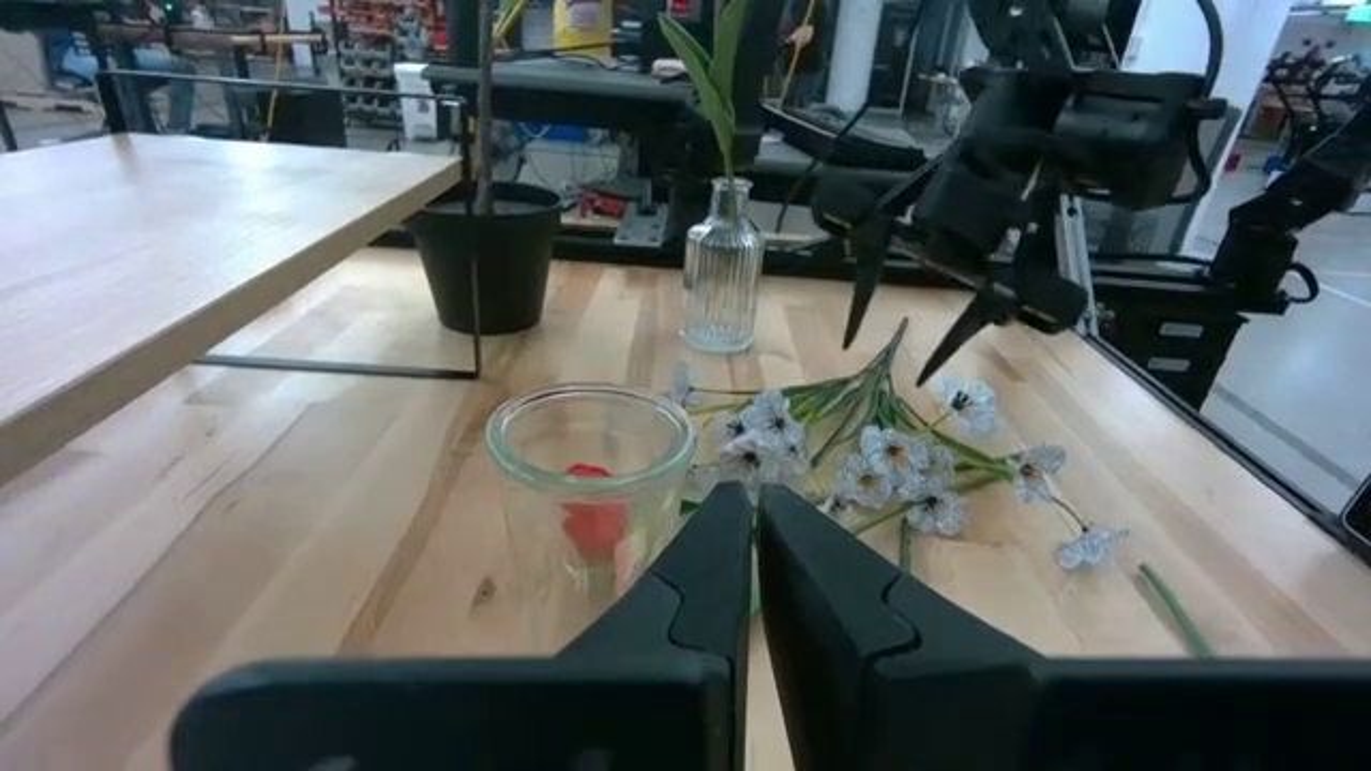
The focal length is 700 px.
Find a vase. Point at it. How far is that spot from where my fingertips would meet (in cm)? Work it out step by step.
Where the fingertips would meet: pixel (755, 513), depth ≈ 11.0 cm
Vase: pixel (725, 245), depth ≈ 49.8 cm
Forward = object depth - fingertip depth = 49.8 - 11.0 = 38.8 cm
Right of the fingertips ≈ 1.4 cm
Down from the fingertips ≈ -12.4 cm
Straight-line distance = √(forward² + right² + down²) = √(38.8² + 1.4² + (-12.4)²) = 40.8 cm
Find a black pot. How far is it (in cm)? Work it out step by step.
Position in the image: (506, 238)
Edges: (423, 258), (549, 258)
Size in pixels = 549 - 423 = 126 px
Real size ≈ 9.1 cm
Distance = focal length × real size / size in pixels = 700 × 9.1 / 126 = 50.6 cm
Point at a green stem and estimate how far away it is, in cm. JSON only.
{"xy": [1168, 600], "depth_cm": 32.3}
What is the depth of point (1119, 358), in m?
0.580
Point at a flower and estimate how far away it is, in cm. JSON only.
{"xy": [1040, 461], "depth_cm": 42.1}
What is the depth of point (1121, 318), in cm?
71.0
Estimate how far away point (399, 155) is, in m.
0.392
